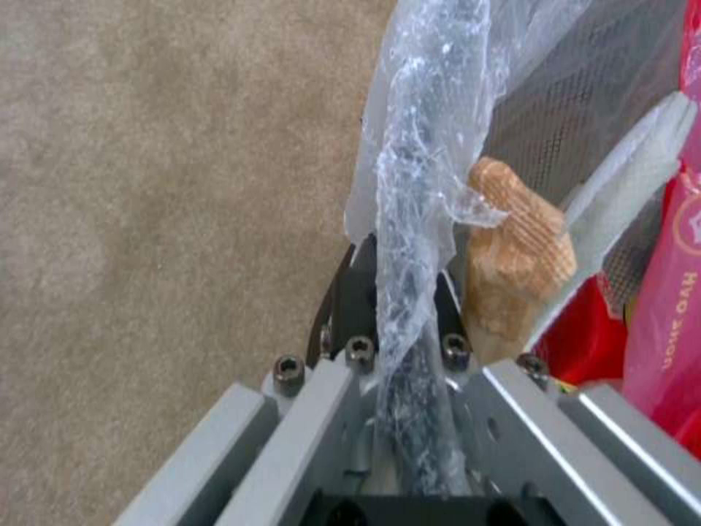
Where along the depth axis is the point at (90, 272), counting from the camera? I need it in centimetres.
approx. 35.3 centimetres
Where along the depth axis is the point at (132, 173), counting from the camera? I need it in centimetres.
approx. 39.5 centimetres
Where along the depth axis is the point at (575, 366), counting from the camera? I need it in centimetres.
approx. 23.0 centimetres
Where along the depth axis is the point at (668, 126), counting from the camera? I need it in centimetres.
approx. 14.6 centimetres
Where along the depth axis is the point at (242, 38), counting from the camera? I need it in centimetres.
approx. 49.5 centimetres
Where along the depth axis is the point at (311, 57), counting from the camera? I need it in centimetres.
approx. 52.0 centimetres
